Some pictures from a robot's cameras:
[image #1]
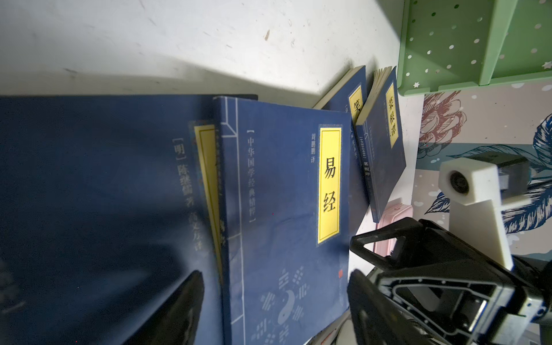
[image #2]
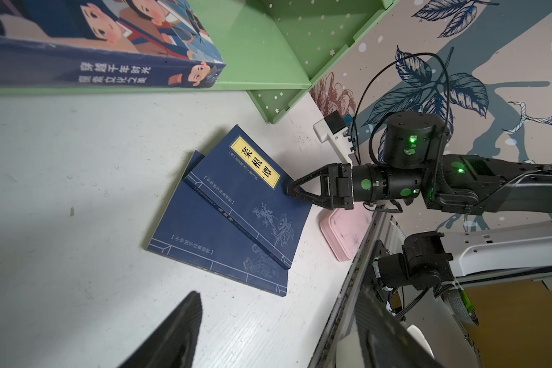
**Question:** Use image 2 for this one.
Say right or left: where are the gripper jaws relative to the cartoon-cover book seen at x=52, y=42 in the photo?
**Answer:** Right.

